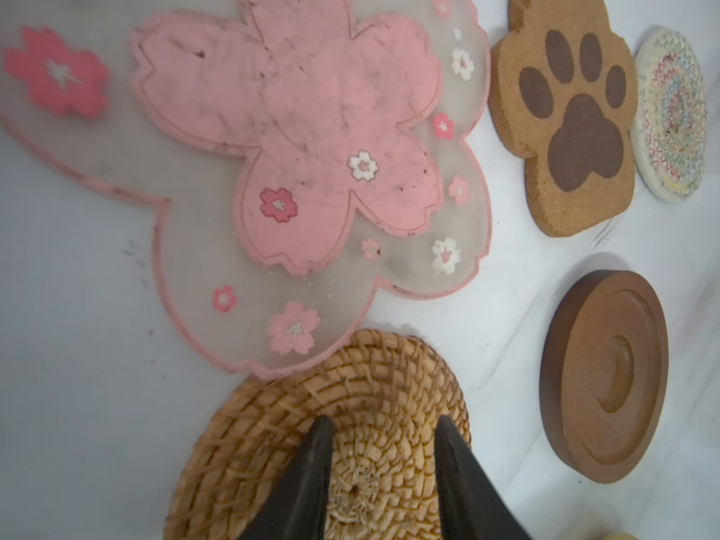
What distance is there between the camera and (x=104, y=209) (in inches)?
3.21

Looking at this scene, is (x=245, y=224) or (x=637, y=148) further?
(x=637, y=148)

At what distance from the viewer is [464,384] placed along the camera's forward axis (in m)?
0.129

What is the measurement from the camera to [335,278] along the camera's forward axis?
10.4 centimetres

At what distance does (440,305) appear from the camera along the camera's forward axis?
12.3cm

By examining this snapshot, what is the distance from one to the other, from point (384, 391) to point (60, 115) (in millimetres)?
112

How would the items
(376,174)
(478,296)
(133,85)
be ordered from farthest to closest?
(478,296) → (376,174) → (133,85)

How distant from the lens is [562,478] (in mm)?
158

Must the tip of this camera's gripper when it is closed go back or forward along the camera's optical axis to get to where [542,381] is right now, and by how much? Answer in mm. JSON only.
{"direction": "forward", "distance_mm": 52}

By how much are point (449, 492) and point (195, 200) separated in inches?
3.90

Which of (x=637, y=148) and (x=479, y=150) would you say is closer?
(x=479, y=150)

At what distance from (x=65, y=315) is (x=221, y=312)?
3.3 centimetres

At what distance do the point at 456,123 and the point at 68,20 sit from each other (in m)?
0.118

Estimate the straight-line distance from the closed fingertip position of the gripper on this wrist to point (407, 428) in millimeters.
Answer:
16

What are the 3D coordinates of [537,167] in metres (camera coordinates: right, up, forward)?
(0.084, 0.045, 0.135)

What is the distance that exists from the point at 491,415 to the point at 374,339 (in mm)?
74

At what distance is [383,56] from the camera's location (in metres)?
0.108

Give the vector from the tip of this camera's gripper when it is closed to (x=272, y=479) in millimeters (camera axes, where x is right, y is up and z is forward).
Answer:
(-34, -12, 3)

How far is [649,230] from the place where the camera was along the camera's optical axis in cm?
18.7

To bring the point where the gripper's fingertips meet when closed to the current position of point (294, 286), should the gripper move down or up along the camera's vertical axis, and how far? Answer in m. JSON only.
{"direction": "up", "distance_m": 0.044}

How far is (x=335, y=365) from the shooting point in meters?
0.102

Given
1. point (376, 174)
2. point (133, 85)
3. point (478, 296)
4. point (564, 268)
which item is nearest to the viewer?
point (133, 85)

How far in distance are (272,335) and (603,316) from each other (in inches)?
6.56

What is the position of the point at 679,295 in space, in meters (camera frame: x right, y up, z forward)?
(0.238, -0.018, 0.207)

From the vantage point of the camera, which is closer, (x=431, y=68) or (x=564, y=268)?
(x=431, y=68)

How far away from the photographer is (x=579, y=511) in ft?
0.541

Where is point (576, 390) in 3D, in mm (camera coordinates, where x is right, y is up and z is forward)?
(109, -57, 145)
